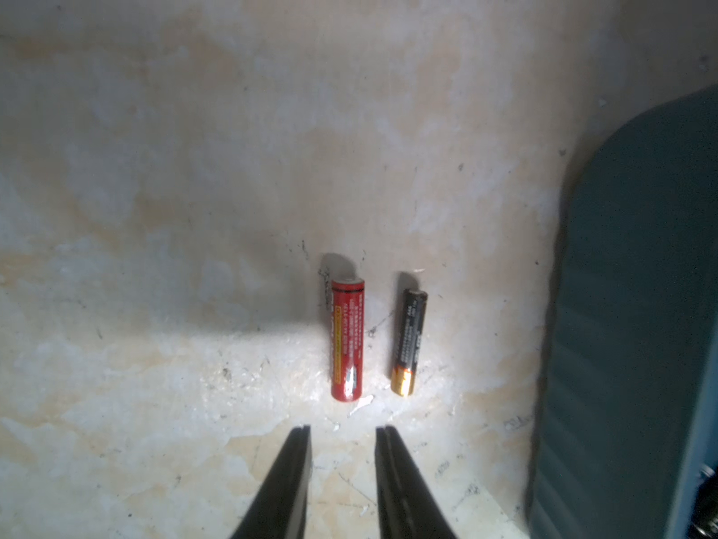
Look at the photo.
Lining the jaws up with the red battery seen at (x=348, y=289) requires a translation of 0.00 m left and 0.03 m up.
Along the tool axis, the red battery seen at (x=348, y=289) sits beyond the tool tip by 0.04 m.
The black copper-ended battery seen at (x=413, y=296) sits 0.05 m from the gripper's fingertips.
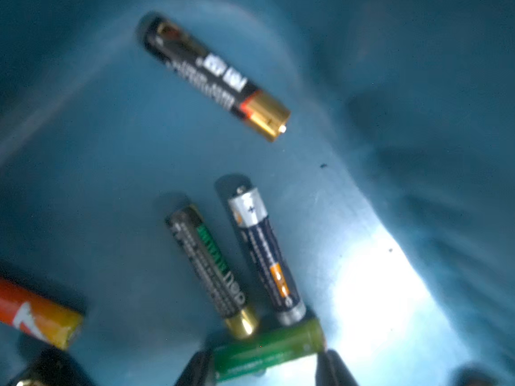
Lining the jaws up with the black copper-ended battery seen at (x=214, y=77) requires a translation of 0.02 m left and 0.08 m up.
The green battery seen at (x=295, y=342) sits 0.01 m from the gripper's fingertips.
